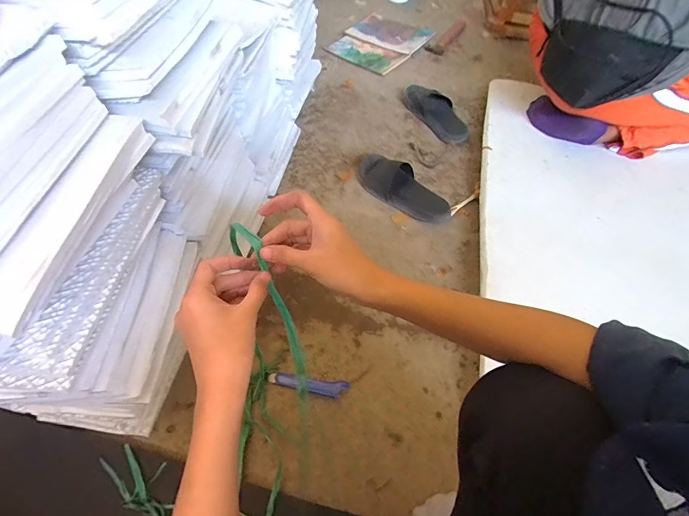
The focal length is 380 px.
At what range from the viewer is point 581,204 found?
913 mm

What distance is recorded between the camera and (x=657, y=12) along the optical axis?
0.735 metres

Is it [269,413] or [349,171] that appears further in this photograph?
[349,171]

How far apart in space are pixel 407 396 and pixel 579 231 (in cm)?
59.2

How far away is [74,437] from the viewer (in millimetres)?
630

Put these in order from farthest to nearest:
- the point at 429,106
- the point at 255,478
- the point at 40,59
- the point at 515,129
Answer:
the point at 429,106 > the point at 515,129 > the point at 255,478 > the point at 40,59

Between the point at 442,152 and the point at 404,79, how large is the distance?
42.1 centimetres

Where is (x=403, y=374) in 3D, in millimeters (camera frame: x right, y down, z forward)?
(110, 217, 707)

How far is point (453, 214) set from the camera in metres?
0.915

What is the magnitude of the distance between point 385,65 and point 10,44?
3.854 ft

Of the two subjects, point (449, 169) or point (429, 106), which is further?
point (429, 106)

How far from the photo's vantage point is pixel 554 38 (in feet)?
2.876

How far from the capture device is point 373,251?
87.1 centimetres

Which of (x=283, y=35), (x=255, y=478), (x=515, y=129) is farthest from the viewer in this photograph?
(x=515, y=129)

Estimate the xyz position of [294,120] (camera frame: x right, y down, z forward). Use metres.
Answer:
(-0.141, -0.386, 1.059)

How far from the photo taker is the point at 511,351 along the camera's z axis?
316 millimetres

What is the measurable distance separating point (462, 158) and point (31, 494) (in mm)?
1138

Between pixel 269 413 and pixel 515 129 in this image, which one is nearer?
pixel 269 413

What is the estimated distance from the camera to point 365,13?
1584 millimetres

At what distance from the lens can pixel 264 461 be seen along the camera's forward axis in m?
0.607

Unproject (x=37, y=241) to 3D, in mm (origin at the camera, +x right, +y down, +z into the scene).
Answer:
(-291, -15, 360)

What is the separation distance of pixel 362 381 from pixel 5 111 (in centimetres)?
60.5

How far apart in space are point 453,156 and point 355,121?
1.027ft
